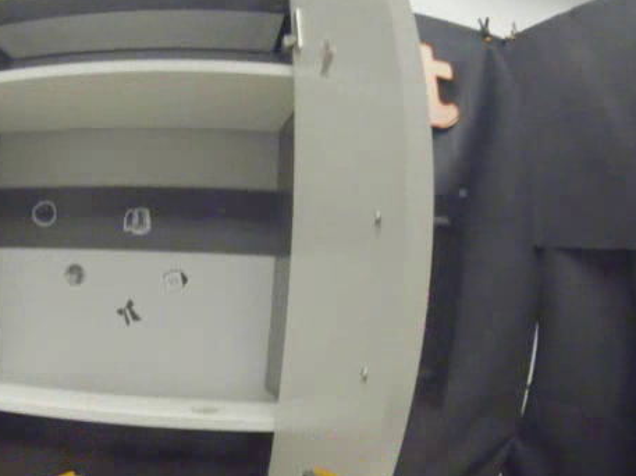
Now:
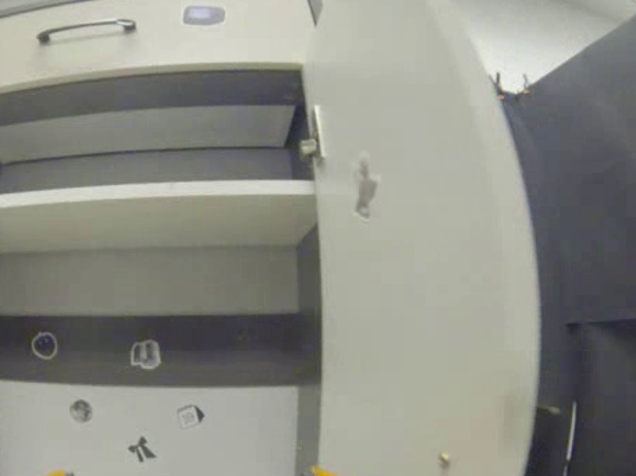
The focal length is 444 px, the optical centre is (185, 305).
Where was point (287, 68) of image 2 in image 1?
out of view
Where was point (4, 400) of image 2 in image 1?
[3, 265]
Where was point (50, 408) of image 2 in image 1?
[46, 272]
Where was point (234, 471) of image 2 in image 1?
[211, 333]
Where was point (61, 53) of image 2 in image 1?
out of view
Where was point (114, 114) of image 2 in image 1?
[124, 14]
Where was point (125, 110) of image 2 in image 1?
[134, 10]
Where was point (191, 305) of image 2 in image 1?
[179, 181]
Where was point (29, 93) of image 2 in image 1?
out of view
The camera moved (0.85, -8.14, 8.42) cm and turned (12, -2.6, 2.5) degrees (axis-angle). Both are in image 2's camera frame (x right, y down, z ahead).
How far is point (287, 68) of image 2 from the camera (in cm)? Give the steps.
Same point in image 1: out of view, so can't triangulate
Depth ~ 39.9 cm
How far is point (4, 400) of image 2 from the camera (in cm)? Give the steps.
Same point in image 1: (3, 265)
Lens distortion: too large to triangulate
Depth ~ 67.6 cm
